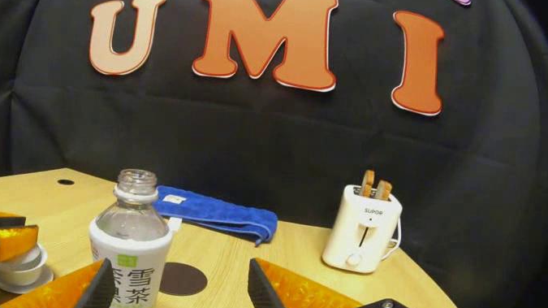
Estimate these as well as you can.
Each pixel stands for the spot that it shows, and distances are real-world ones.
* **Euclidean pixel (339, 134)–pixel (389, 119):** 5.4 in
* **pixel (300, 120) to pixel (158, 120) dist:** 14.6 in
* **viewer distance to pixel (254, 31):** 23.1 in
* **pixel (339, 134) observed depth:** 24.1 in
* **sensor-to-pixel (158, 120) distance:** 25.1 in
* **pixel (92, 166) to pixel (178, 17) dist:** 23.2 in
* **pixel (92, 166) camera range:** 26.6 in
* **pixel (300, 120) distance from lens:** 24.2 in
